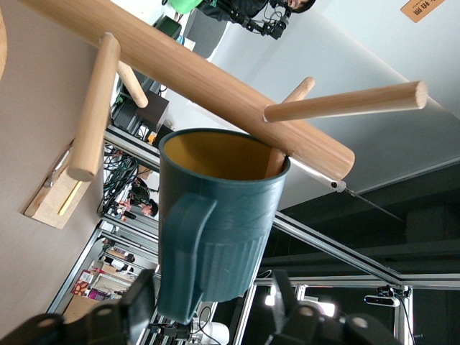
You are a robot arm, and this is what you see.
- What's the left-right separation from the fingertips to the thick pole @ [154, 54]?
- Left: 1.2 inches
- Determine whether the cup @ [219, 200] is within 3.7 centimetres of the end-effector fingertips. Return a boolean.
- False
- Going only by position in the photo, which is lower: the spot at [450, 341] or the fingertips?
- The spot at [450, 341]
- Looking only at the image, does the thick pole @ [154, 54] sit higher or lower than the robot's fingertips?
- Higher
